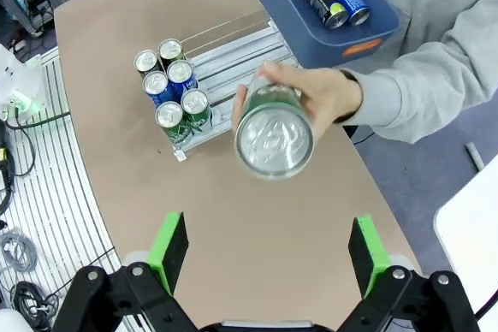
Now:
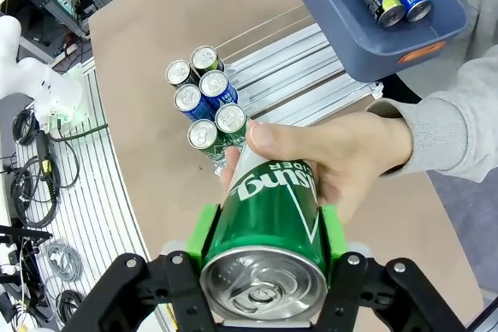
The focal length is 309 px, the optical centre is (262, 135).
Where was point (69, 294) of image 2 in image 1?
[24, 285]
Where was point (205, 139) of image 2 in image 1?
[172, 118]
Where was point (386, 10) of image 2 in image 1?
[333, 14]
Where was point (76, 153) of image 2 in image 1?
[32, 142]
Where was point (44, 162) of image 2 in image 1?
[0, 150]
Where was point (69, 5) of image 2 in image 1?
[22, 0]
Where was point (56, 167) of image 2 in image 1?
[10, 155]
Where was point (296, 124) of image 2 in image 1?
hidden
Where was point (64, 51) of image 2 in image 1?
[13, 47]
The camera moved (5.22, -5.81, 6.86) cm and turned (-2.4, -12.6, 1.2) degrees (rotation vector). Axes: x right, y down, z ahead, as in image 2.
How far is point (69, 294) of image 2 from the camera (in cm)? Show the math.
Same point in image 1: (24, 285)
Lens distortion: too large to triangulate
Estimated depth ≈ 71.9 cm
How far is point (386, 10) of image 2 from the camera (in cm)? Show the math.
Same point in image 1: (333, 14)
Lens distortion: too large to triangulate
Estimated depth ≈ 39.4 cm
